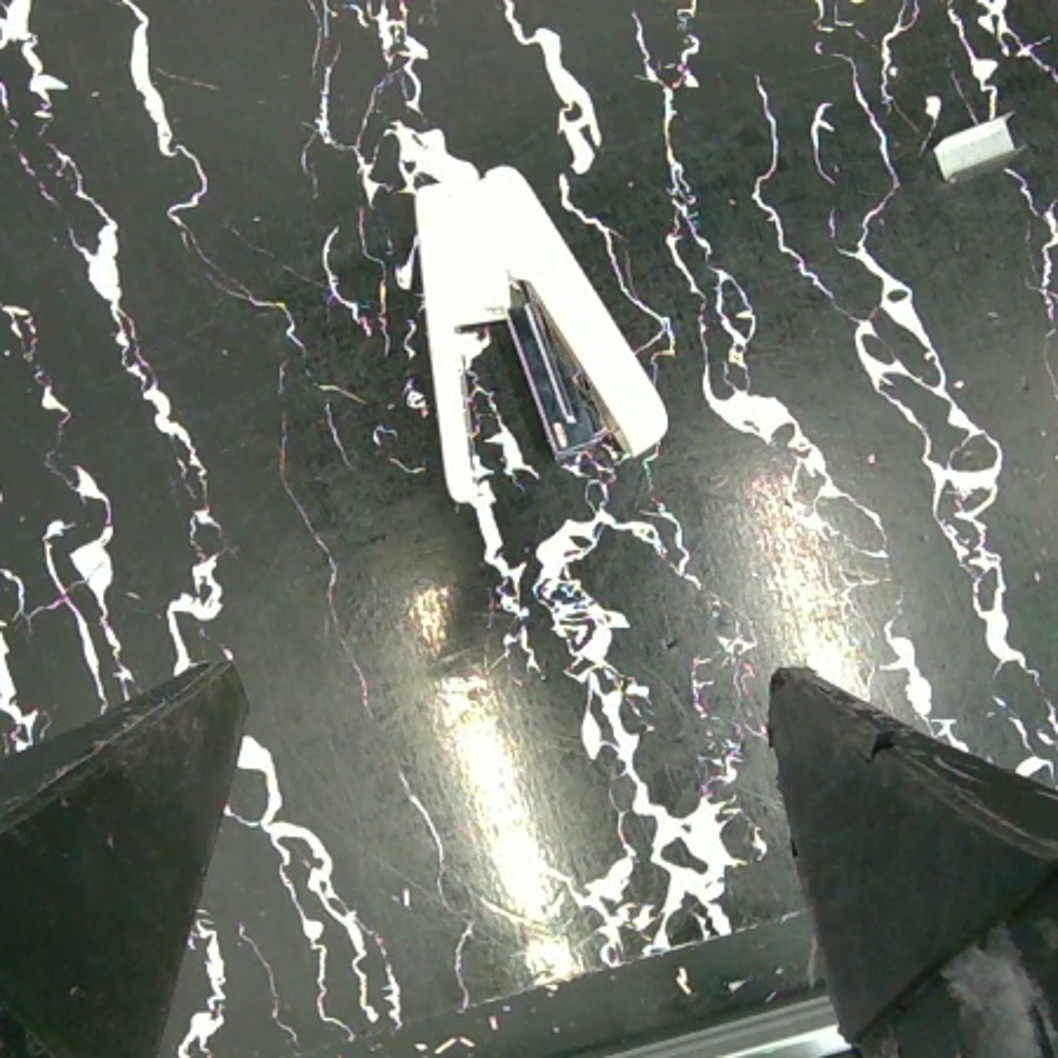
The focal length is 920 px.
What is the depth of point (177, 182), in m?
0.331
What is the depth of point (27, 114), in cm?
33.3
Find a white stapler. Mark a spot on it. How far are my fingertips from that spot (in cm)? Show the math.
Where the fingertips would meet: at (499, 692), depth ≈ 14.9 cm
White stapler: at (499, 264), depth ≈ 29.9 cm
Forward = object depth - fingertip depth = 29.9 - 14.9 = 15.0 cm
Right of the fingertips ≈ -0.2 cm
Down from the fingertips ≈ -12.0 cm
Distance = √(forward² + right² + down²) = √(15.0² + (-0.2)² + (-12.0)²) = 19.2 cm
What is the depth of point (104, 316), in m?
0.334
